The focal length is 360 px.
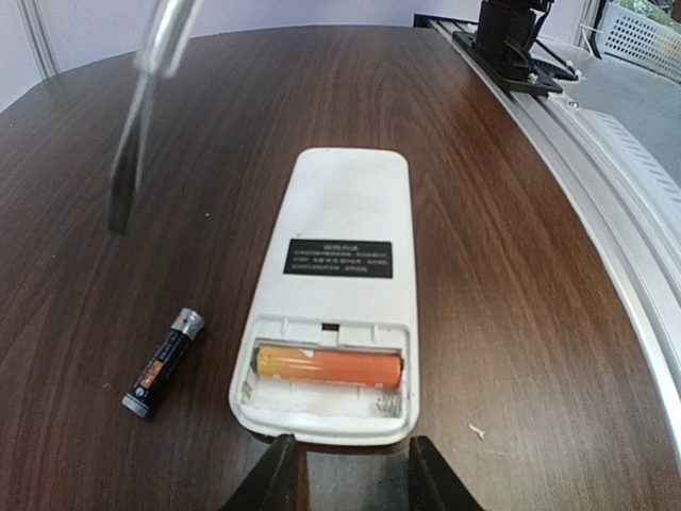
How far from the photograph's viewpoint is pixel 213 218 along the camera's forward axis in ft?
0.536

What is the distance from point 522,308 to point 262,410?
10.4 centimetres

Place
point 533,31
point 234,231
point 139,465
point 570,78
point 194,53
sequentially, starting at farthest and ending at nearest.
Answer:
point 194,53 > point 570,78 > point 533,31 > point 234,231 > point 139,465

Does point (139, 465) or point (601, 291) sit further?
point (601, 291)

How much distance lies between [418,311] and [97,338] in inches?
5.09

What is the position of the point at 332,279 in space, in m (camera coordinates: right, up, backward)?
(-0.006, -0.005, -0.117)

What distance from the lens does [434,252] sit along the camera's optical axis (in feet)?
0.490

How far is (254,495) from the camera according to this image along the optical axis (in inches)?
2.43

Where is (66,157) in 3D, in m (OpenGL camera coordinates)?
(-0.229, 0.088, -0.218)

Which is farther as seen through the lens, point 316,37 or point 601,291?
point 316,37

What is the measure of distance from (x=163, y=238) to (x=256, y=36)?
1.271ft

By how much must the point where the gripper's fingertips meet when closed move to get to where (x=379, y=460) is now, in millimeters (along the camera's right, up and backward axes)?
(8, -5, -3)

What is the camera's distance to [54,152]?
0.226m

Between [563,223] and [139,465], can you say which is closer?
[139,465]

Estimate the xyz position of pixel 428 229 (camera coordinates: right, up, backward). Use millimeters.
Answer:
(36, 16, -159)

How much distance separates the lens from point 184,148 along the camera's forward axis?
20.9 cm

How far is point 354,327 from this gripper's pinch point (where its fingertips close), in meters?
0.037

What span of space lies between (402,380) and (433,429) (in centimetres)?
2.0

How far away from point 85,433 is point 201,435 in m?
0.047

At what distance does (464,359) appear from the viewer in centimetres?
11.7

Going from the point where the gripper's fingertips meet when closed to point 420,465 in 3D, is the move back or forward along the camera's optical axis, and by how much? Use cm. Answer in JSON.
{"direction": "back", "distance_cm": 1.7}

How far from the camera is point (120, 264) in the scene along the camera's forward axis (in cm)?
14.4

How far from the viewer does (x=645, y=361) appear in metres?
0.111

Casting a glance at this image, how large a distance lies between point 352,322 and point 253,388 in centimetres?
3.6

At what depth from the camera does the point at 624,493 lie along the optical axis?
80mm

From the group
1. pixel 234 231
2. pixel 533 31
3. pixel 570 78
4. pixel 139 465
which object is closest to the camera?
pixel 139 465

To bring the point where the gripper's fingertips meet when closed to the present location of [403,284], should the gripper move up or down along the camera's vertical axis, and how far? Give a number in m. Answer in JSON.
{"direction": "up", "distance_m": 0.047}
